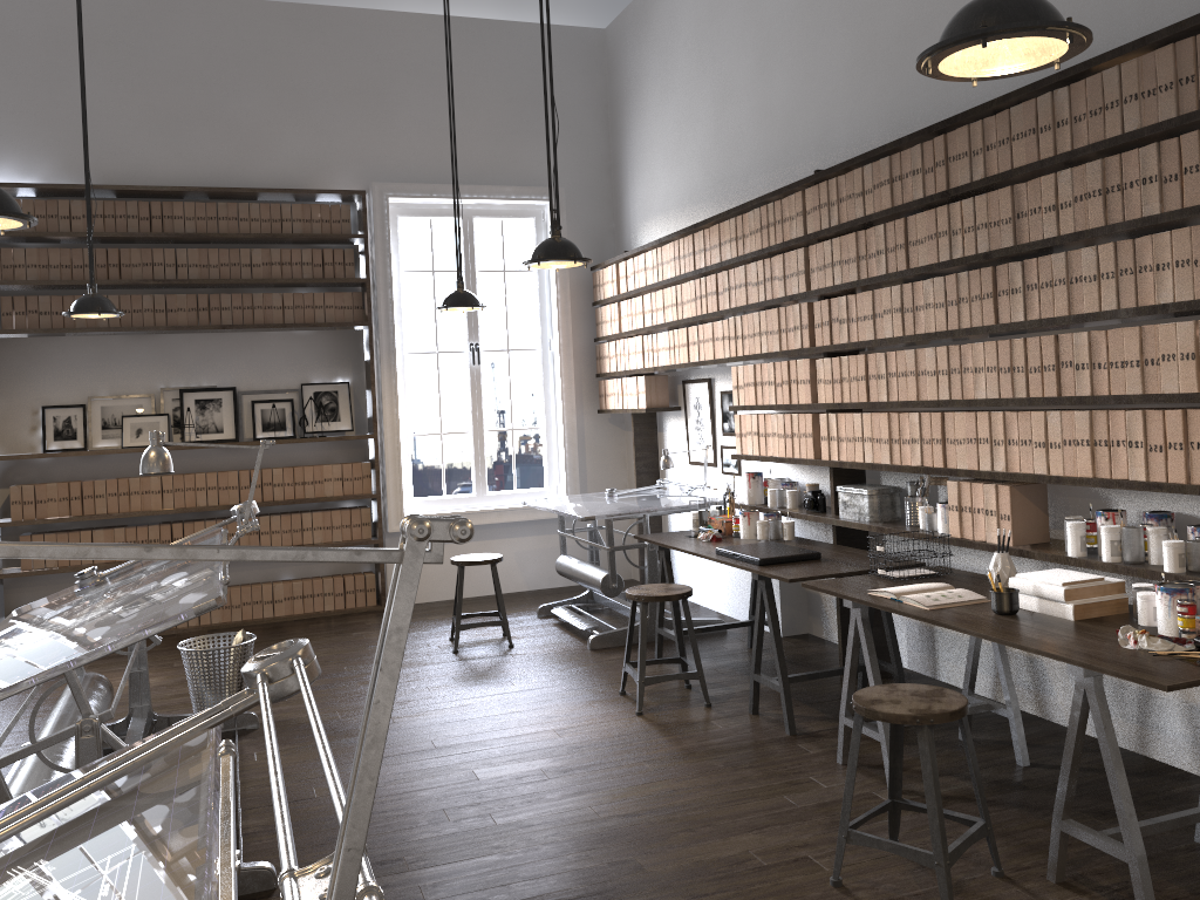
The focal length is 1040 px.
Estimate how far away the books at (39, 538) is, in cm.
680.8
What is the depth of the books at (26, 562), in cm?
678.3
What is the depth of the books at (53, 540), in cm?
683.6
